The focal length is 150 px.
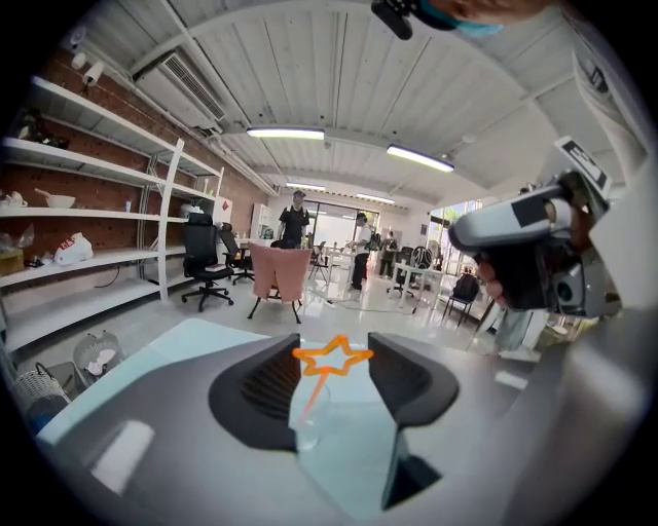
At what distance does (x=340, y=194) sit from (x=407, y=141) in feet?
8.574

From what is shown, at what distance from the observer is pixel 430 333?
1822 mm

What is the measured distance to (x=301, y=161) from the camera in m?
3.438

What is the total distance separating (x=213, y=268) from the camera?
5.065 ft

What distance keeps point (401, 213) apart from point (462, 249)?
5117 millimetres

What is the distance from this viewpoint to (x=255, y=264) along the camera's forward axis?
1.480 meters

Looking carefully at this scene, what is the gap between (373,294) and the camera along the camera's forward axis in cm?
321.2

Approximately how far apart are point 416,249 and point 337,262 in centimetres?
277.7

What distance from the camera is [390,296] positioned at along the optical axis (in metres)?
3.180

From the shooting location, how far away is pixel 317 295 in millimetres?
2662

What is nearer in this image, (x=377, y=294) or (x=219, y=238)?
(x=219, y=238)

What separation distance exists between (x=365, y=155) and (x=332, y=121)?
1099 millimetres

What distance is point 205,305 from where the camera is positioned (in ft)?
4.938

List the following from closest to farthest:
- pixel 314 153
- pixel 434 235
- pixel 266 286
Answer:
pixel 266 286 < pixel 314 153 < pixel 434 235

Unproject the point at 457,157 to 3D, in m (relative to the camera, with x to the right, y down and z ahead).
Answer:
(2.209, -1.859, 1.989)

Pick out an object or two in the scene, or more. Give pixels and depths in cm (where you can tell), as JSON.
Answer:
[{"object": "star", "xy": [331, 357]}, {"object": "pink-draped chair", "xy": [281, 272], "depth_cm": 146.0}, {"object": "cup", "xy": [308, 422]}]

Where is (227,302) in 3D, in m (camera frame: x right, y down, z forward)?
(-1.342, 0.518, 1.748)

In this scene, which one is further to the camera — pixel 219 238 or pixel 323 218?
pixel 323 218
